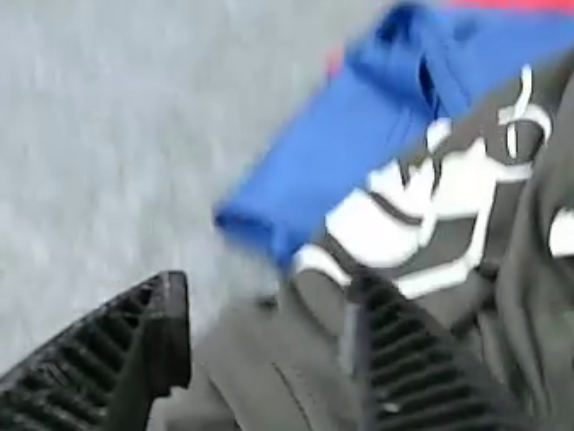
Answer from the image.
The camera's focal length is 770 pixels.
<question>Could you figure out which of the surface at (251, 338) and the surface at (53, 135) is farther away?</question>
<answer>the surface at (53, 135)</answer>
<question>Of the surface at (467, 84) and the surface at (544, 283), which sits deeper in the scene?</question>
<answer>the surface at (467, 84)</answer>
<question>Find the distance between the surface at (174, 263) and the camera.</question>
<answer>29.9 centimetres</answer>
